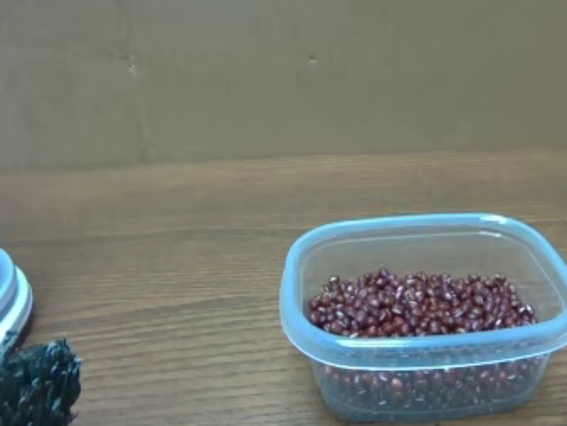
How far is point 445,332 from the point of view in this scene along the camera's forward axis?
293 millimetres

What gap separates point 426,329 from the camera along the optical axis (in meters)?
0.296

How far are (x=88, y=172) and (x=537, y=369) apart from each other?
0.512 m

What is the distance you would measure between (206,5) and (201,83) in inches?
3.24

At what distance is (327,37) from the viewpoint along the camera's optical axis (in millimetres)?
564

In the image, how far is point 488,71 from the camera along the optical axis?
0.571 metres

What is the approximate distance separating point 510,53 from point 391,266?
1.118ft

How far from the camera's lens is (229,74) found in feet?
1.937

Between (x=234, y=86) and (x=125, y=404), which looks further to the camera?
(x=234, y=86)

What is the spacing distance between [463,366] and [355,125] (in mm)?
395

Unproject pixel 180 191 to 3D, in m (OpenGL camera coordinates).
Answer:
(-0.103, 0.023, -0.575)

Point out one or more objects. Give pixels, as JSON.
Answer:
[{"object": "clear plastic tub", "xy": [434, 362]}]

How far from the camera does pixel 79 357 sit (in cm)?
37.5

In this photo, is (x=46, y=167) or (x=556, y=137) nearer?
(x=556, y=137)

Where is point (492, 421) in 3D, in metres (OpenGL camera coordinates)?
(0.115, -0.114, -0.296)

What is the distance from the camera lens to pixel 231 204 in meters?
0.540

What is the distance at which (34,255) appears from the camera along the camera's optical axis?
491mm

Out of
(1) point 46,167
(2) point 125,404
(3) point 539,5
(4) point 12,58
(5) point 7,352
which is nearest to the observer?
(2) point 125,404
